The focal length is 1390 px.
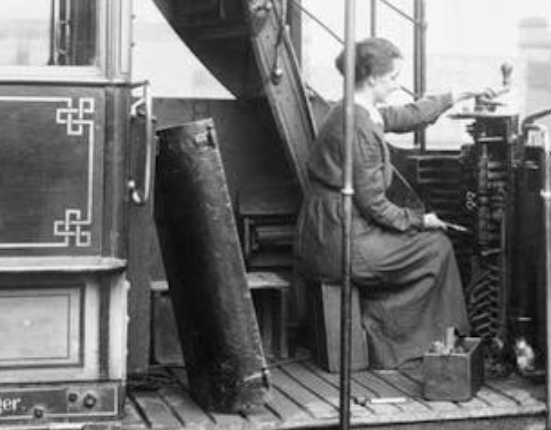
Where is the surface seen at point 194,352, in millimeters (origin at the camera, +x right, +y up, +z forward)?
(-285, -490, 5029)

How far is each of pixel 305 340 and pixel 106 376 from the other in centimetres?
181

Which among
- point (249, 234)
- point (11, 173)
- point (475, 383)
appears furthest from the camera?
point (249, 234)

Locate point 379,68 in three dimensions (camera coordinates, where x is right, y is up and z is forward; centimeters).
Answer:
(44, 62, 582)

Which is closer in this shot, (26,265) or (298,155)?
(26,265)

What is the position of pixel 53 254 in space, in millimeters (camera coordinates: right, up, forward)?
(-675, -120, 4322)

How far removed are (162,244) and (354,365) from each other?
1.03 meters

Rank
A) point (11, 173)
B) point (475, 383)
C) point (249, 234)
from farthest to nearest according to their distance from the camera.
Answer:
point (249, 234)
point (475, 383)
point (11, 173)

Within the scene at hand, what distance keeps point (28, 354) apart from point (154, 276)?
1755 millimetres

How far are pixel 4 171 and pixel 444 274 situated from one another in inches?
84.6

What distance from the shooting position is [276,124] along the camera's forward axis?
6.40 meters

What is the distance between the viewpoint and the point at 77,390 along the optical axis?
4405 mm

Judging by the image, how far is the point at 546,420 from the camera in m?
4.92

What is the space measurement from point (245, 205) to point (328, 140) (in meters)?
0.77

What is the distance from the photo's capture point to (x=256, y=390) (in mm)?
4774

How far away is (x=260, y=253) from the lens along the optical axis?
20.8 ft

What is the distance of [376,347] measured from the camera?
18.9 ft

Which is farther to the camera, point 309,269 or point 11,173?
point 309,269

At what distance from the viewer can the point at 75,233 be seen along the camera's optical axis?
433cm

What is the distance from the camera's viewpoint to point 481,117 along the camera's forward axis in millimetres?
5659

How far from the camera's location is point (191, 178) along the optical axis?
472cm

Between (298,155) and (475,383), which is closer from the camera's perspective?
(475,383)

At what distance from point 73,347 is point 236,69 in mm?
2399
